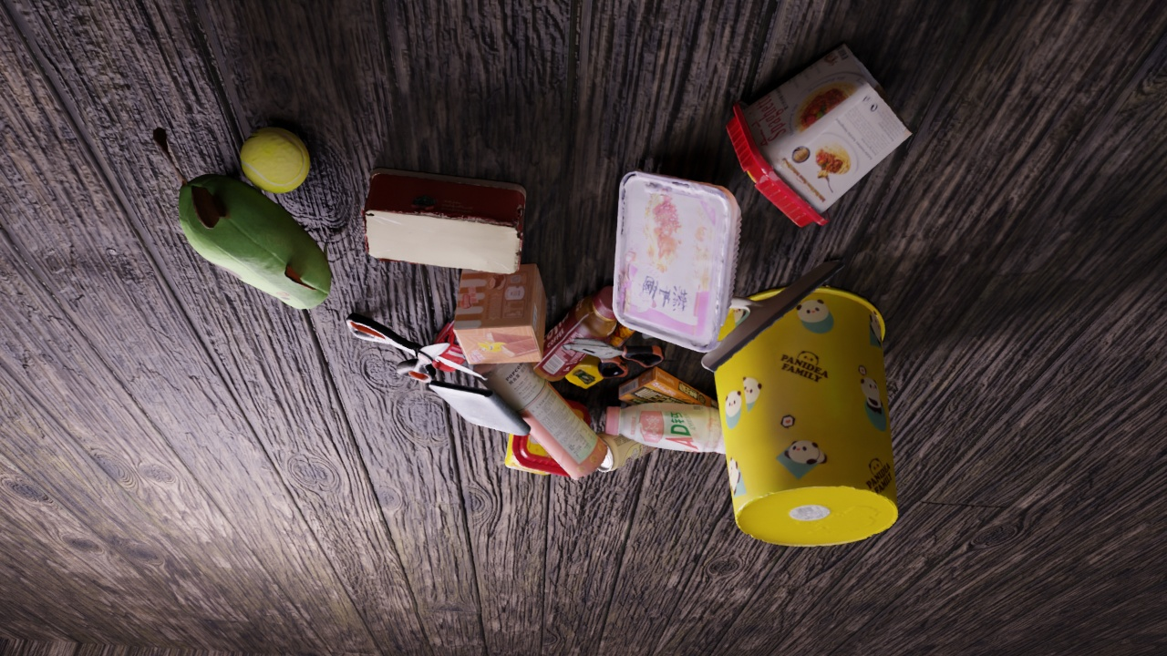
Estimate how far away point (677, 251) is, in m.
0.839
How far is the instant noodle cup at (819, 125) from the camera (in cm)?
75.4
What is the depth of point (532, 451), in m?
1.217
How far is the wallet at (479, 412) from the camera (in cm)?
111.3
